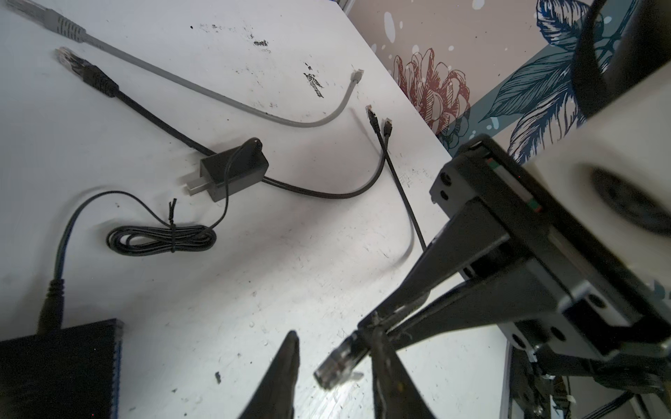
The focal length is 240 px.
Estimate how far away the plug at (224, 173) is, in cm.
19.4
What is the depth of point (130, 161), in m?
0.189
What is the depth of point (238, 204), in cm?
22.4
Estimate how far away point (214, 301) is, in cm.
17.9
